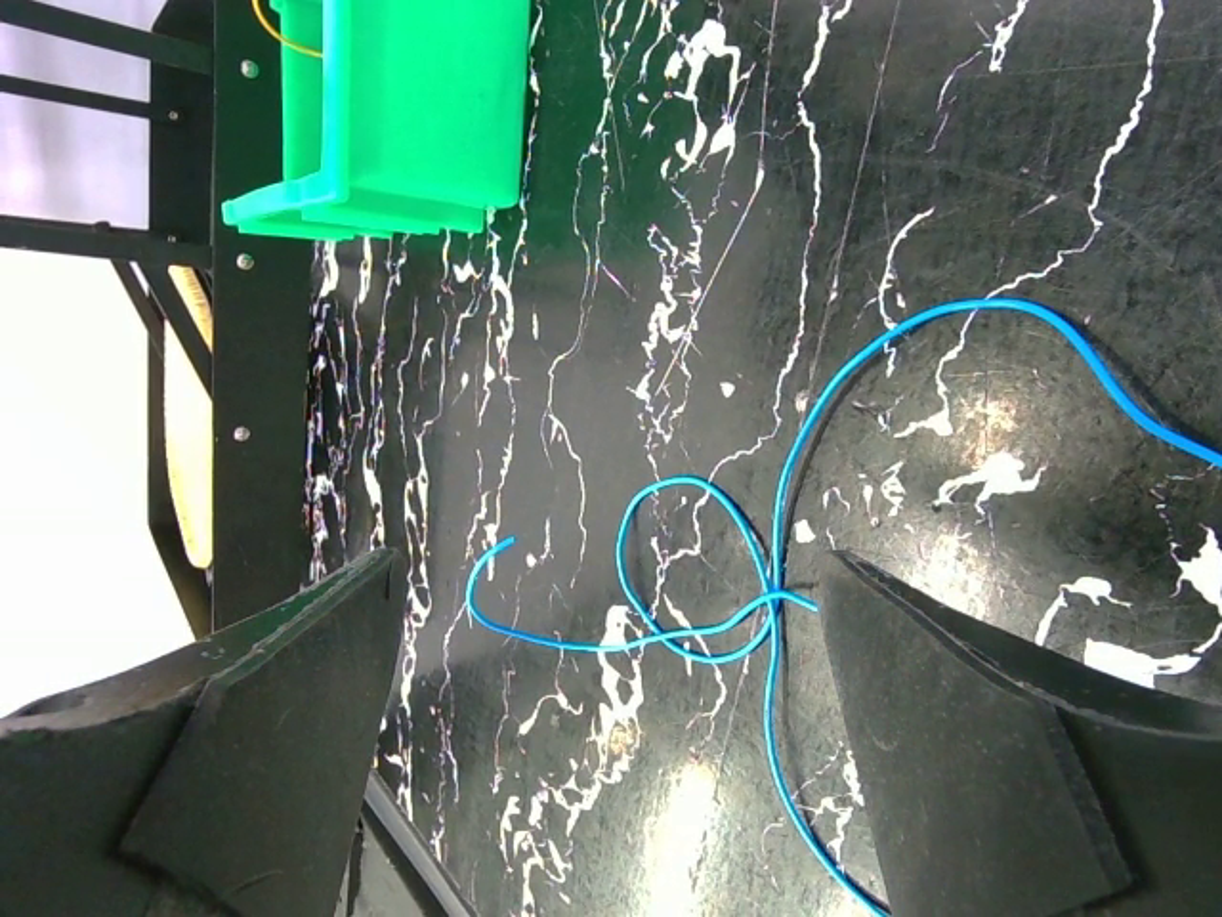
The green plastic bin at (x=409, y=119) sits 255 mm from the camera.
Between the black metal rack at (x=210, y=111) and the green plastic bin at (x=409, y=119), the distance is 460 mm.
